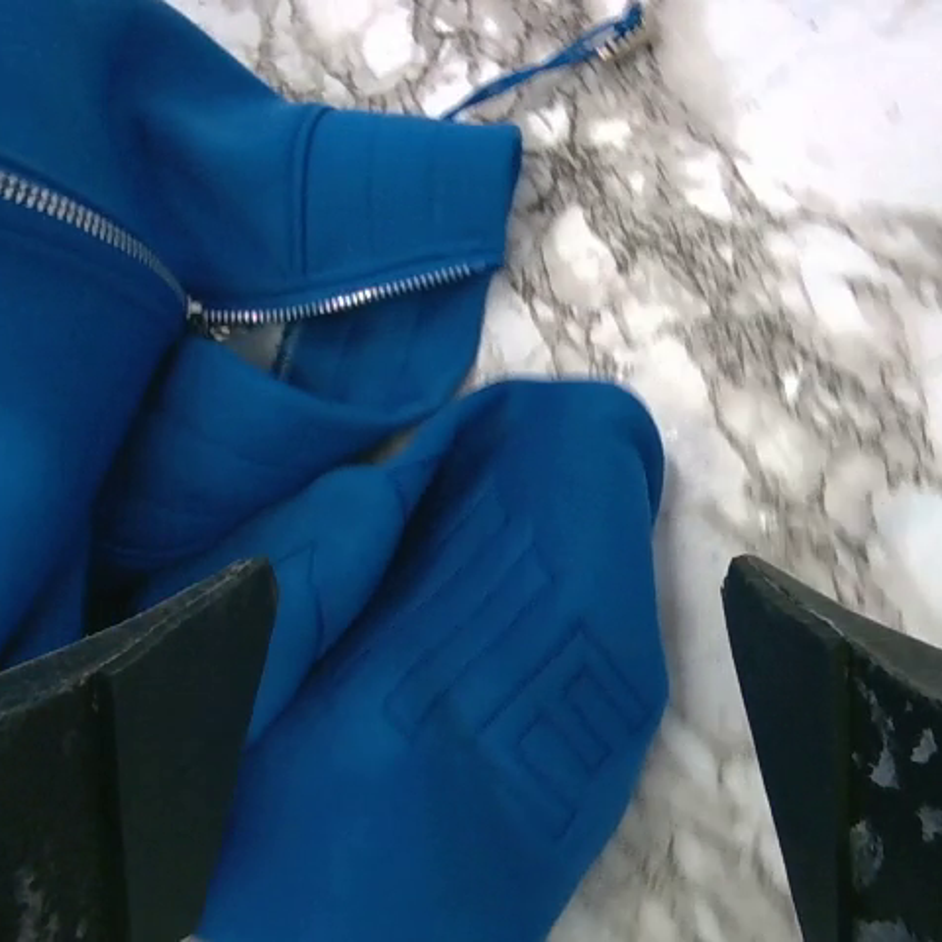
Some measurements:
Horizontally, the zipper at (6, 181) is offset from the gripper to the left.
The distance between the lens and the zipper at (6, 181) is 17.0 centimeters.
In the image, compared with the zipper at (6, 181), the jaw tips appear lower.
